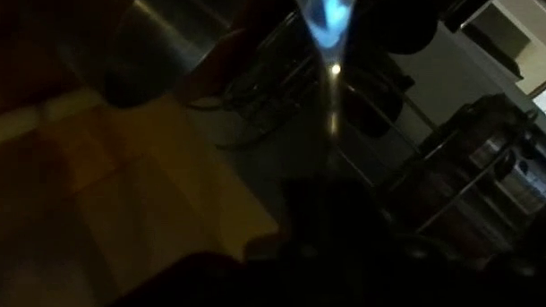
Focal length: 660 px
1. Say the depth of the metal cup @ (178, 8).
The camera is 24.0 centimeters from the metal cup @ (178, 8).
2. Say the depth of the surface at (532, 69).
The camera is 239.6 centimeters from the surface at (532, 69).
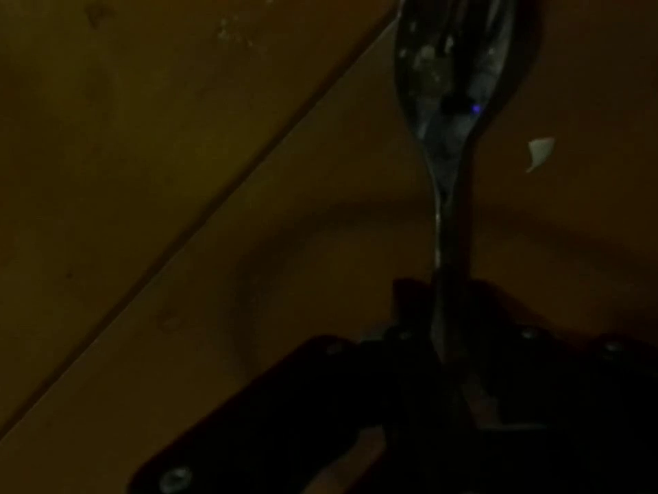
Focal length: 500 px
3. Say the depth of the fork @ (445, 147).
The camera is 14.6 centimeters from the fork @ (445, 147).
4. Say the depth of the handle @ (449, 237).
The camera is 15.8 centimeters from the handle @ (449, 237).
